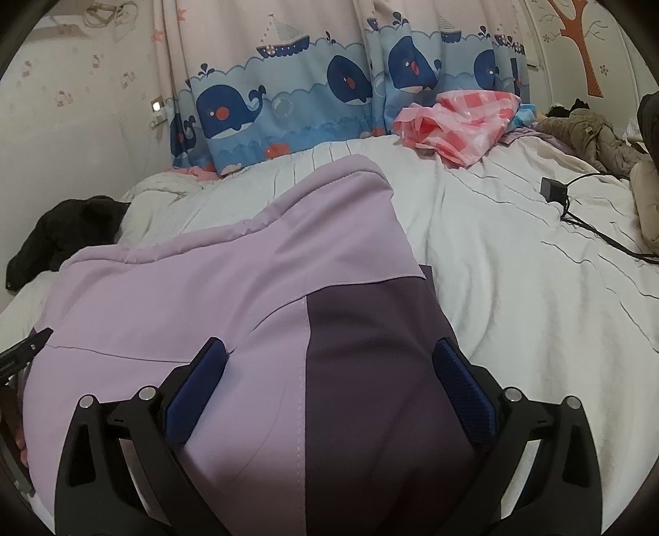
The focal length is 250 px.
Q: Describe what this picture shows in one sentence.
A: A gripper holds a light and dark purple piece of fabric over a bed with a white sheet, with a whale-patterned curtain hanging behind it and other cloth items and a black cable lying on the bed.
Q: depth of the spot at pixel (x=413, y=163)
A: 51.7 centimetres
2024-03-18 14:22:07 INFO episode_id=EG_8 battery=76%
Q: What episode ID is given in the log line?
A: EG_8
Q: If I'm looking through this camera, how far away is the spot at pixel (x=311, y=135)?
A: 87.4 centimetres
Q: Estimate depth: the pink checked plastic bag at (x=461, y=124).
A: 52.7 centimetres
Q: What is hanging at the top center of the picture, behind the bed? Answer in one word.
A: Curtain
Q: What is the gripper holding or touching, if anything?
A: A two-tone purple piece of fabric
